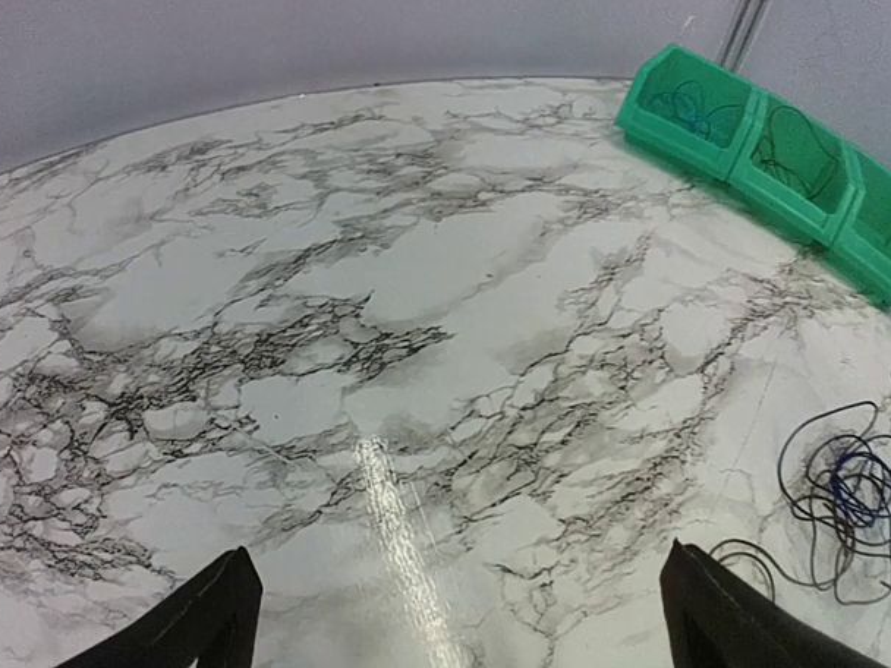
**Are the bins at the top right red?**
No, they're green.

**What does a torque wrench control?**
How tightly a fastener is turned.

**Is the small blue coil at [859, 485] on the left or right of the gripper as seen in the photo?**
right

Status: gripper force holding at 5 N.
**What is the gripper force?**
The gripper force is 5 N.

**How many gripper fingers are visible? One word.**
Two

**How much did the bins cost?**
I can't tell the bins' price from a photo.

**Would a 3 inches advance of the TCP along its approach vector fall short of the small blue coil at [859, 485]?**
yes

